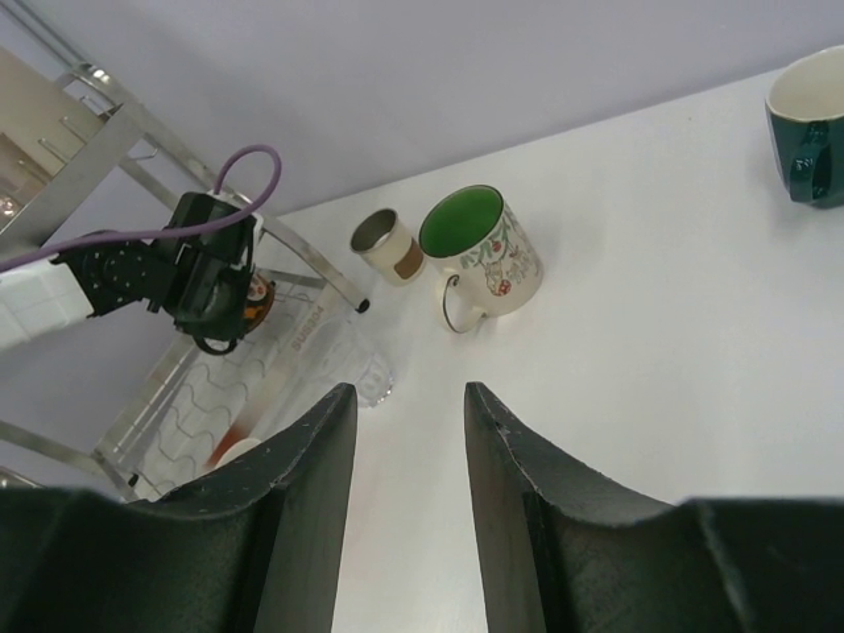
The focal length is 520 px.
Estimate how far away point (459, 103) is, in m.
0.739
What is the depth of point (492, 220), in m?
0.558
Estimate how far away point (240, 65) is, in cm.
77.7
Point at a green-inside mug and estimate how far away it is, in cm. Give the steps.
Location: (491, 276)
Opposite edges: (447, 197), (501, 314)
Span in pixels = sqrt((501 - 447)^2 + (314 - 197)^2) = 129 px
Physical span: about 14.4 cm
Distance from the camera = focal length * physical span / span in pixels = 520 * 14.4 / 129 = 58.0 cm
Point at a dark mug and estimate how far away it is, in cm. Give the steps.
Location: (805, 104)
Opposite edges: (805, 58), (805, 202)
Span in pixels = 202 - 58 = 144 px
Physical span: about 11.7 cm
Distance from the camera = focal length * physical span / span in pixels = 520 * 11.7 / 144 = 42.2 cm
